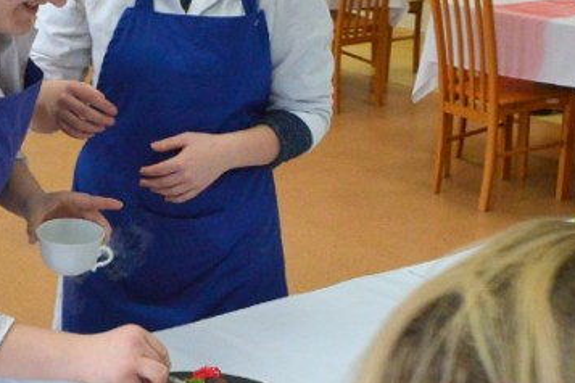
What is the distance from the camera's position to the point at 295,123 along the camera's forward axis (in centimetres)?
222

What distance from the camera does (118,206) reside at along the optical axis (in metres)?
1.97

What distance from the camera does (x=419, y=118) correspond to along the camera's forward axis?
665 cm

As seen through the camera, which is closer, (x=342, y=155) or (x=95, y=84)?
(x=95, y=84)

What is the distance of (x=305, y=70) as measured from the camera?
7.35 feet

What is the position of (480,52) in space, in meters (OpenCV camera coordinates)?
(0.78, -0.57, 5.14)

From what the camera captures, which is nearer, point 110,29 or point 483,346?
point 483,346

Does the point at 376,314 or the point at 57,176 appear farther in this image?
the point at 57,176

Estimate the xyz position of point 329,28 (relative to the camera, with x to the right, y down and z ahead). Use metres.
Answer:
(0.07, -0.30, 2.27)

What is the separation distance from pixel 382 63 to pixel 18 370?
18.6ft

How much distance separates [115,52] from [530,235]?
4.64ft

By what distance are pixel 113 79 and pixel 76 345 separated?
0.84m

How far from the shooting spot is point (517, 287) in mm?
806

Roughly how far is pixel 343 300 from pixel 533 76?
3353 mm

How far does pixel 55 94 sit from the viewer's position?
81.0 inches

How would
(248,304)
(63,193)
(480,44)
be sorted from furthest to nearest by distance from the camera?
1. (480,44)
2. (248,304)
3. (63,193)

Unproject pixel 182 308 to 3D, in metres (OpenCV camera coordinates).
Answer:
(-0.19, 0.21, 2.24)

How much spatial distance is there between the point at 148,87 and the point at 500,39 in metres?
3.39

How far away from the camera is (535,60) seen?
519 cm

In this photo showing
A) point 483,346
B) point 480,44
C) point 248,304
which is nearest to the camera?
point 483,346

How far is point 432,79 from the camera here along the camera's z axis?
18.4ft

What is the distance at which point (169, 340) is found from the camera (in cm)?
186

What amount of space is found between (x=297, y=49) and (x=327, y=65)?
65mm
